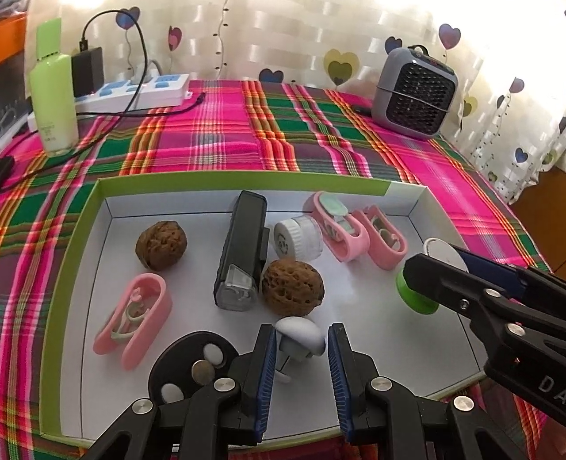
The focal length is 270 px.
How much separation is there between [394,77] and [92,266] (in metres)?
0.389

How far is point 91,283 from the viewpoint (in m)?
0.129

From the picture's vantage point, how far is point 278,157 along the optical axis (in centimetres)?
24.8

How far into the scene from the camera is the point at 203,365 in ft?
0.305

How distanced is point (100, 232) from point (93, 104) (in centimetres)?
24.7

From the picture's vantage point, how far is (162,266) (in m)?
0.137

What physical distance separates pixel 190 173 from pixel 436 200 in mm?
175

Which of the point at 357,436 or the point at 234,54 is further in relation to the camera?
the point at 234,54

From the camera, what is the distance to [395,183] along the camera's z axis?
19.0cm

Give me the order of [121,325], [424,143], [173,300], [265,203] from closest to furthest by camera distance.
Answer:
[121,325] < [173,300] < [265,203] < [424,143]

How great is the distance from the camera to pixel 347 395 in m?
0.068

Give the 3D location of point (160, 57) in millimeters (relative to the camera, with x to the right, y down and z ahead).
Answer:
(-216, -307, 372)

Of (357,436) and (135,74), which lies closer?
(357,436)

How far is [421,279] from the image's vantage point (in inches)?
4.61

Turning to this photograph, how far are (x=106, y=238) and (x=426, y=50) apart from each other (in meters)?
0.474

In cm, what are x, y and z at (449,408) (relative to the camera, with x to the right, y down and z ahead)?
(4.8, 5.0, 5.5)

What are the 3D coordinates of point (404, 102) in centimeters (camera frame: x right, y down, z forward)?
(16.6, -18.6, 32.8)

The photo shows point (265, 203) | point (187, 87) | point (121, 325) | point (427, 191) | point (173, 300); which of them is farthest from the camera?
point (187, 87)

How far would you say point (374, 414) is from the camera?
62mm

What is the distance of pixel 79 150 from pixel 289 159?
0.226 metres

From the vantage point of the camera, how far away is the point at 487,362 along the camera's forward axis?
63 millimetres

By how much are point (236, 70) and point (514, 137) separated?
800mm

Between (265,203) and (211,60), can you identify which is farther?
(211,60)
